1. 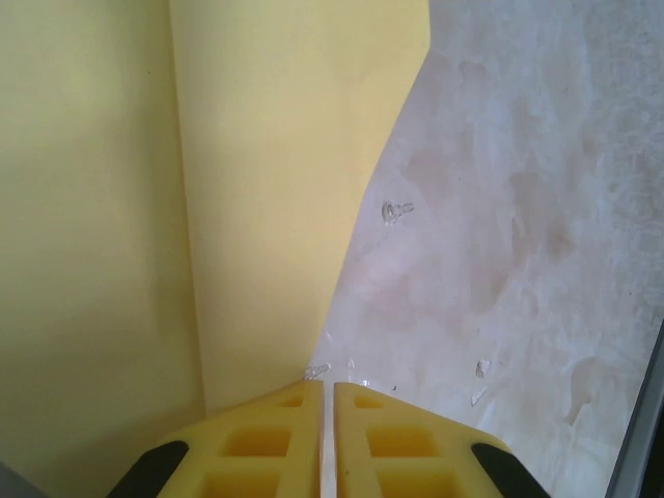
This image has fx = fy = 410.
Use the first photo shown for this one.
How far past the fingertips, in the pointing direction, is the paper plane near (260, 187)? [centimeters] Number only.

1.8

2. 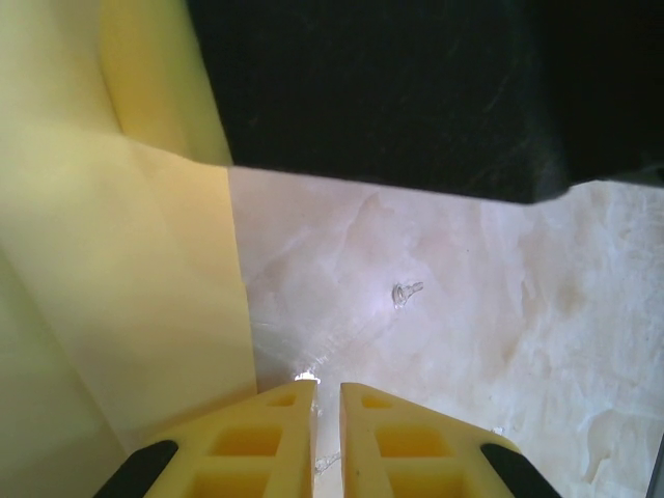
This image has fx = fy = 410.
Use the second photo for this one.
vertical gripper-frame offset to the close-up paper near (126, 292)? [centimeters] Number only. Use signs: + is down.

-3.2

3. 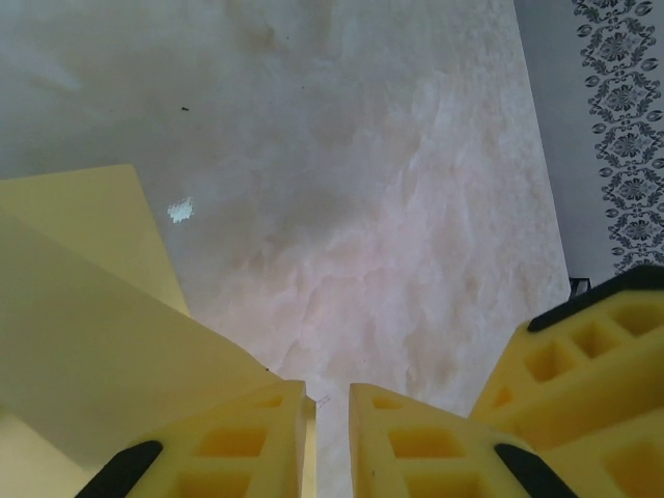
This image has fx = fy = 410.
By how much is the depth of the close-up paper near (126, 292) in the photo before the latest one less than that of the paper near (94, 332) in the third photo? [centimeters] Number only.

3.6

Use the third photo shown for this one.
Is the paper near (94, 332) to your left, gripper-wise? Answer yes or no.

Yes

